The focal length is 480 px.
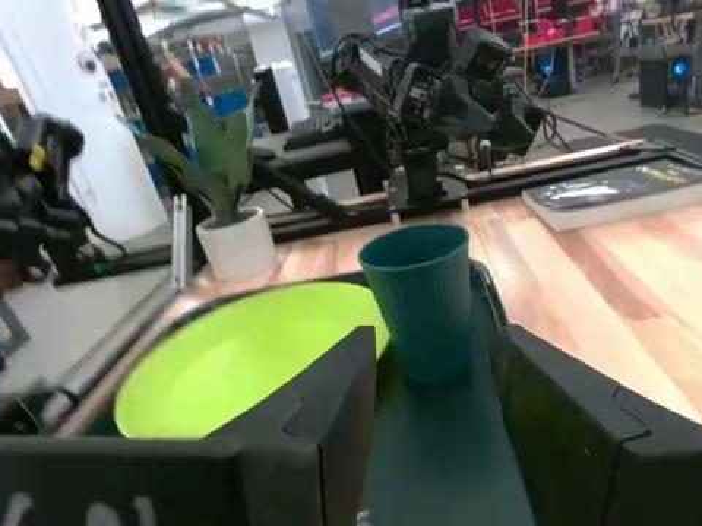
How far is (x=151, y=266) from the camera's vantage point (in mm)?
803

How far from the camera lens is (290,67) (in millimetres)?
2061

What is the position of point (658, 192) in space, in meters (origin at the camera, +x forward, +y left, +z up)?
(0.543, -0.374, 0.087)

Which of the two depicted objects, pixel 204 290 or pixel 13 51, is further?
pixel 13 51

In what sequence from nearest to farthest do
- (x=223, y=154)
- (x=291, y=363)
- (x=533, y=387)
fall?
(x=533, y=387)
(x=291, y=363)
(x=223, y=154)

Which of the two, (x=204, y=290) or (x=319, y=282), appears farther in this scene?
(x=204, y=290)

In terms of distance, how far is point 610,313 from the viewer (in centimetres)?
38.3

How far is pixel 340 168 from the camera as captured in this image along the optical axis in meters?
1.135

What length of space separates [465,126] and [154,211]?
4.207m

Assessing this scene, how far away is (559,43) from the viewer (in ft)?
15.126

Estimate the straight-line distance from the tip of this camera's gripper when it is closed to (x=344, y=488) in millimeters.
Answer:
44

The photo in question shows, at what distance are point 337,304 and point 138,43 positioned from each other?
1.562 ft

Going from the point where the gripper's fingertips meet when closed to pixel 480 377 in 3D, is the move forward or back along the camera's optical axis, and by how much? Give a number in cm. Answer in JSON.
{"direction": "forward", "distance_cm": 24.2}

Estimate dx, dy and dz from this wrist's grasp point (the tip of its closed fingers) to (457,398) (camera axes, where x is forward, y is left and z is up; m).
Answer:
(0.228, -0.057, -0.078)

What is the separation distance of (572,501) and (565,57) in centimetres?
547.4

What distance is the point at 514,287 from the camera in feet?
1.518

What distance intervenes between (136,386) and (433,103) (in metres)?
0.400

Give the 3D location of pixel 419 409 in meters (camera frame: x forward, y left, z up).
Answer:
(0.335, -0.049, -0.105)

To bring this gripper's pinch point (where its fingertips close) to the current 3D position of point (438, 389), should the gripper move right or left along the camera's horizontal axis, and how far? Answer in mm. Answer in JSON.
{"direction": "right", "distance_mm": 46}

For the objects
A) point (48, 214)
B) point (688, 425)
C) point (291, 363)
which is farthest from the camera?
point (48, 214)

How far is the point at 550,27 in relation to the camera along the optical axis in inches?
180.34

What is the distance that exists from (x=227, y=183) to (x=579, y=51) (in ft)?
16.606

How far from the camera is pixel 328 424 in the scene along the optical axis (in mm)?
63

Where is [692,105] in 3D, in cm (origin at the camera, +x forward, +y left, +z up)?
(419.6, -323.4, 149.5)

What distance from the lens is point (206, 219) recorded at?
0.690 metres

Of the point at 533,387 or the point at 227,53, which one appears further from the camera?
the point at 227,53

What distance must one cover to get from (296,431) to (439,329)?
0.280m
